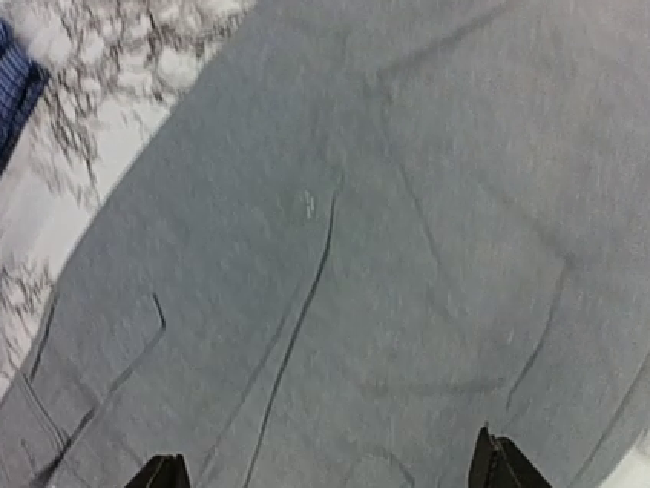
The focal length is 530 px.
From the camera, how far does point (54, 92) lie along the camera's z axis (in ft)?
1.093

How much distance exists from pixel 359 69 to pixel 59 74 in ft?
0.774

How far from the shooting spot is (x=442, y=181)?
208 millimetres

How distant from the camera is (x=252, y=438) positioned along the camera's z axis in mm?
213

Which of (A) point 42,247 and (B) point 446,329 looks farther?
(A) point 42,247

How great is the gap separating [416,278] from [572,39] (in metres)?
0.127

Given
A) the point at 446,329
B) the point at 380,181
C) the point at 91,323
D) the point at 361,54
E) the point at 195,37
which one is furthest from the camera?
the point at 195,37

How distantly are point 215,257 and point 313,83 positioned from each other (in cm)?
9.4

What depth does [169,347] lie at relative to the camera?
23.7cm

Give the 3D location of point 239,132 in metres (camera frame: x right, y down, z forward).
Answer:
(-0.041, -0.054, 0.250)

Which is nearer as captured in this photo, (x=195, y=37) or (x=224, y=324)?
(x=224, y=324)

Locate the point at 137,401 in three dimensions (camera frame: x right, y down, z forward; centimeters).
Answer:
(-9.0, 7.7, 23.8)

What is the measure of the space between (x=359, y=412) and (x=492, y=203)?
0.096 metres

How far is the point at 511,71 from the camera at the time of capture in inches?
8.30

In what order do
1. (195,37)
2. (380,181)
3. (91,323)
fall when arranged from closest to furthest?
1. (380,181)
2. (91,323)
3. (195,37)

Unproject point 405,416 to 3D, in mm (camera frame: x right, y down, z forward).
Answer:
(30, 65, 192)

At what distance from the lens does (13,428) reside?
263 millimetres

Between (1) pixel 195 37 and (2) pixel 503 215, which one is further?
(1) pixel 195 37

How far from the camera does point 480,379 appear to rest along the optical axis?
0.185 metres

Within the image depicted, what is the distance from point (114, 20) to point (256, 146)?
0.178 metres

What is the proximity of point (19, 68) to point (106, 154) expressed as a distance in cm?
11.9

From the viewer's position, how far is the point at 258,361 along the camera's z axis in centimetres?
21.9

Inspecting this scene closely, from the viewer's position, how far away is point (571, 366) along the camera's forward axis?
0.175 m
